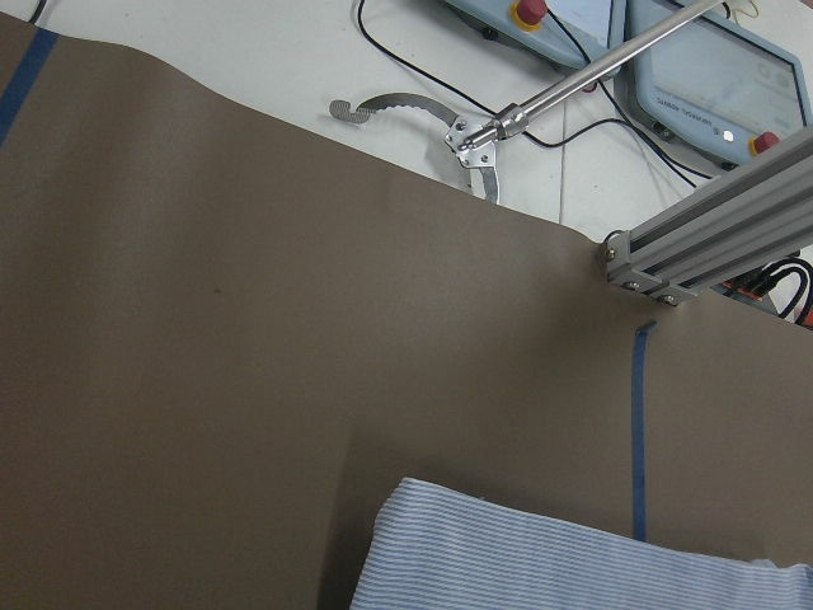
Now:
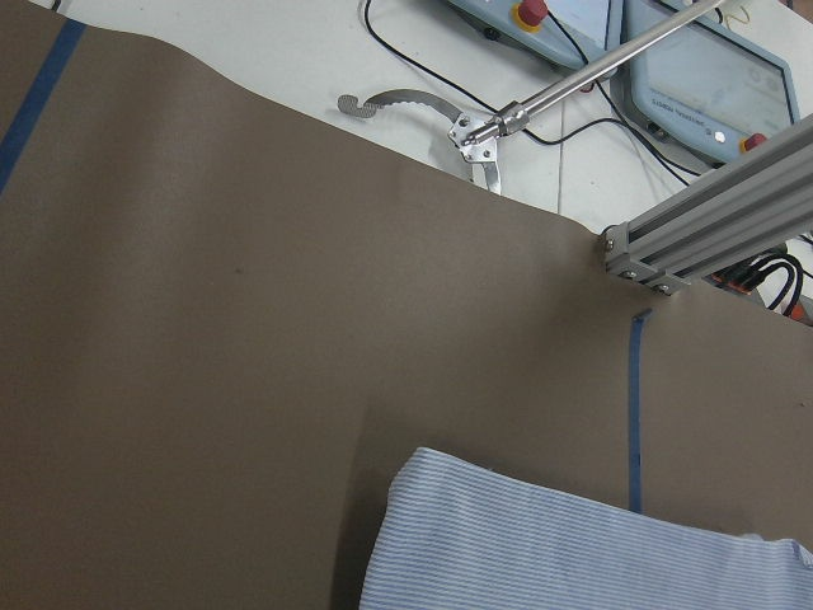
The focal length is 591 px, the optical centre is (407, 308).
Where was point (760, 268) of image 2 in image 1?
[771, 273]
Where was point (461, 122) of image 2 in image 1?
[458, 126]
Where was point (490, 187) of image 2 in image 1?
[488, 194]
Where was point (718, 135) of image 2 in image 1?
[726, 134]
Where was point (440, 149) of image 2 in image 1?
[436, 154]
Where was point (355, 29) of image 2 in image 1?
[347, 31]
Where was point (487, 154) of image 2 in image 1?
[485, 159]
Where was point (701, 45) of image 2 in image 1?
[708, 40]
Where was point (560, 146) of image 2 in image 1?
[562, 149]
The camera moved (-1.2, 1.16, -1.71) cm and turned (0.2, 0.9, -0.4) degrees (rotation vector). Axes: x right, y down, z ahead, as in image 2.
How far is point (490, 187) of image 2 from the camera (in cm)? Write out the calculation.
Match in image 1: (488, 194)
Lens distortion: small
Corrected for the turn = (488, 194) rotated by (-0.2, -0.9, 0.4) degrees = (479, 197)
Parallax in x = 479 - 490 = -11 px
Pixels from centre = 479 - 407 = 72 px
Depth = (focal length × move right - pixels from centre × move ahead) / parallax = (591 × (-1.2) - 72 × (-1.71)) / (-11) = (-709.2 - (-123.12)) / (-11) = -586.08 / (-11) = 53.3 cm
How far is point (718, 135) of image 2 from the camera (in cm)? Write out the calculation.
Match in image 1: (726, 134)
Lens distortion: small
Corrected for the turn = (726, 134) rotated by (-0.2, -0.9, 0.4) degrees = (715, 140)
Parallax in y = 140 - 135 = 5 px, too small to triangulate
Depth by eye ≈ 69.7 cm
